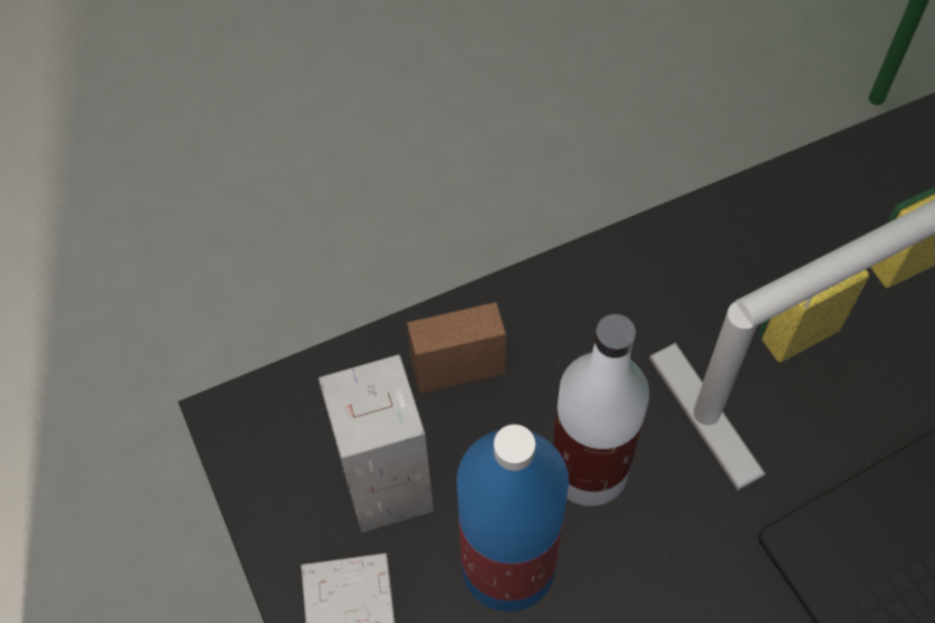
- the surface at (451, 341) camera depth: 4.1ft.
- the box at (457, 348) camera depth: 4.1ft.
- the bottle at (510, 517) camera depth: 3.3ft.
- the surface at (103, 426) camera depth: 6.7ft.
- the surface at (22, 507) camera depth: 6.5ft.
